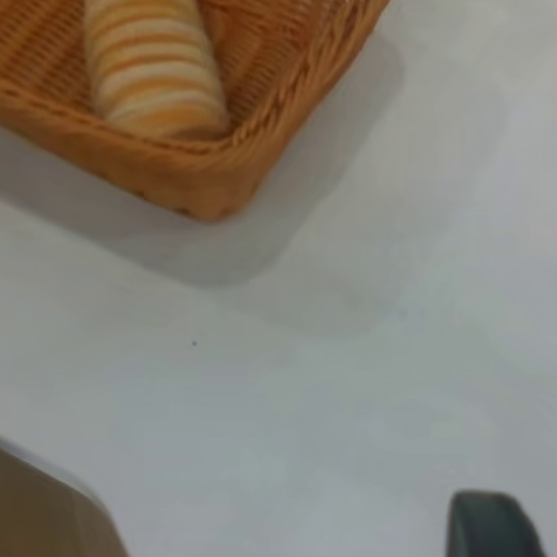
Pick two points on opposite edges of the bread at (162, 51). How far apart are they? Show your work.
Real size ≈ 6.2 cm
Edge pixels: (88, 66), (210, 43)
Size in pixels = √((210 − 88)² + (66 − 43)²) = 124 px
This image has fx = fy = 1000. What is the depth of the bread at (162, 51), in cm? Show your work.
Distance from the camera = focal length × real size / size in pixels = 1000 × 6.2 / 124 = 50.0 cm
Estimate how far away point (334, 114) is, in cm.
55.0
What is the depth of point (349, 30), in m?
0.457
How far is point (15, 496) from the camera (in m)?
1.347
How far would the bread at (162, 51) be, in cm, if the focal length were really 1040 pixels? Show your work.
Distance from the camera = focal length × real size / size in pixels = 1040 × 6.2 / 124 = 52.0 cm
